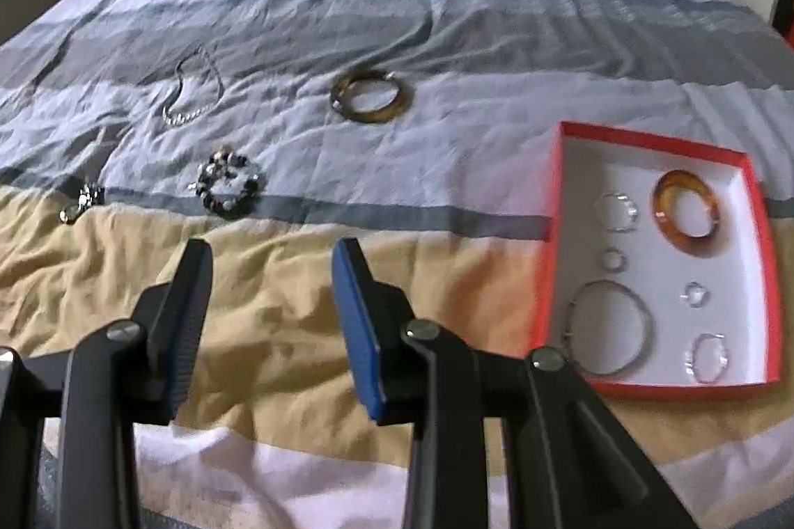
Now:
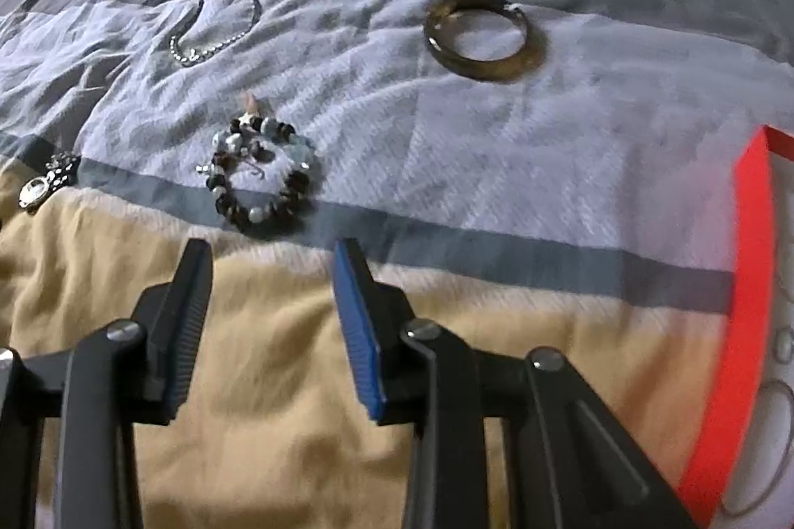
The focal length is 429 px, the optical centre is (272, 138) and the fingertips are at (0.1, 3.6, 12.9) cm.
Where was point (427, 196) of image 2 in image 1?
[327, 188]
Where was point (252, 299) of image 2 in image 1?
[227, 249]
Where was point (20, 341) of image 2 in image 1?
[73, 296]
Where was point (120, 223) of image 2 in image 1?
[141, 220]
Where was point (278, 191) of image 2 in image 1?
[240, 192]
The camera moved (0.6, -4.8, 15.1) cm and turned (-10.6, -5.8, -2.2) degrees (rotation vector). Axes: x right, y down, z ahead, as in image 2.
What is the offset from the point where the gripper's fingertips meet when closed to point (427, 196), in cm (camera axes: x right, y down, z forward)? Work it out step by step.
In image 1: (327, 188)
Lens distortion: small
With the camera's turn undone = (327, 188) rotated by (10.6, 5.8, 2.2) degrees = (371, 111)
Parallax in y = 111 - 196 = -85 px
Pixels from centre = 111 - 138 = -27 px
Depth = (focal length · move down - pixels from centre · move ahead) / parallax = (429 · (-4.8) - (-27) · 15.1) / (-85) = (-2059.2 - (-407.7)) / (-85) = -1651.5 / (-85) = 19.4 cm
Right of the camera ≈ 7.4 cm
Down from the camera ≈ 2.8 cm
From the fingertips = (right, down, depth) - fingertips = (7.4, 2.8, 19.4) - (0.1, 3.6, 12.9) = (7.3, -0.8, 6.5) cm
Between the fingers? no
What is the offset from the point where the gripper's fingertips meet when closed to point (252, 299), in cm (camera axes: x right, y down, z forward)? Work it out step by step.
In image 1: (227, 249)
Lens distortion: small
With the camera's turn undone = (227, 249) rotated by (10.6, 5.8, 2.2) degrees = (269, 166)
Parallax in y = 166 - 299 = -133 px
Pixels from centre = 166 - 138 = 28 px
Depth = (focal length · move down - pixels from centre · move ahead) / parallax = (429 · (-4.8) - 28 · 15.1) / (-133) = (-2059.2 - 422.8) / (-133) = -2482 / (-133) = 18.7 cm
Right of the camera ≈ -0.9 cm
Down from the camera ≈ 7.4 cm
From the fingertips = (right, down, depth) - fingertips = (-0.9, 7.4, 18.7) - (0.1, 3.6, 12.9) = (-1.0, 3.8, 5.8) cm
Between the fingers? no
